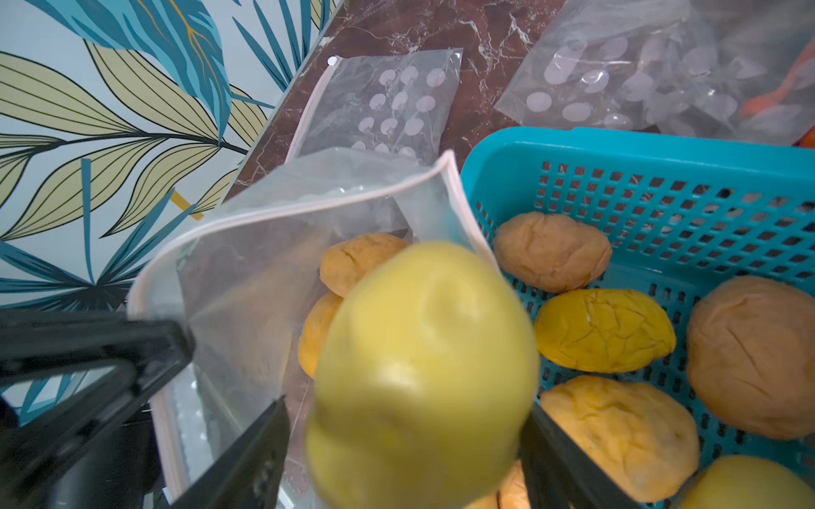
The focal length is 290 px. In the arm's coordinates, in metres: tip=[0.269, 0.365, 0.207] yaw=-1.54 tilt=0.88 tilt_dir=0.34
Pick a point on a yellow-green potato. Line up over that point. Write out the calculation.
Yellow-green potato: at (601, 331)
Going straight down, the gripper lands at: (402, 413)
Offset right in the picture ≈ 0.093 m
Offset up in the picture ≈ 0.035 m
Picture right, in the arm's axes = (cos(yaw), sin(yaw)) = (cos(-1.54), sin(-1.54)) = (0.031, -1.000)
Picture up, in the arm's axes = (-sin(yaw), cos(yaw)) = (1.000, 0.031)
Move = offset right × picture right + offset up × picture up = 0.093 × (0.031, -1.000) + 0.035 × (1.000, 0.031) = (0.038, -0.092) m
New position = tip + move = (0.269, 0.365) + (0.038, -0.092) = (0.307, 0.273) m
Distance to move = √(0.038² + (-0.092)²) = 0.100 m
Lined up to begin with (within 0.02 m)? 0.100 ≥ 0.02, so no
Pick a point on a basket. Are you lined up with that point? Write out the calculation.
Basket: at (700, 209)
Going straight down, the gripper lands at: (402, 413)
Offset right in the picture ≈ 0.155 m
Offset up in the picture ≈ 0.099 m
Picture right, in the arm's axes = (cos(yaw), sin(yaw)) = (cos(-1.54), sin(-1.54)) = (0.031, -1.000)
Picture up, in the arm's axes = (-sin(yaw), cos(yaw)) = (1.000, 0.031)
Move = offset right × picture right + offset up × picture up = 0.155 × (0.031, -1.000) + 0.099 × (1.000, 0.031) = (0.104, -0.152) m
New position = tip + move = (0.269, 0.365) + (0.104, -0.152) = (0.373, 0.213) m
Distance to move = √(0.104² + (-0.152)²) = 0.184 m
Lined up (within 0.02 m)? 0.184 ≥ 0.02, so no
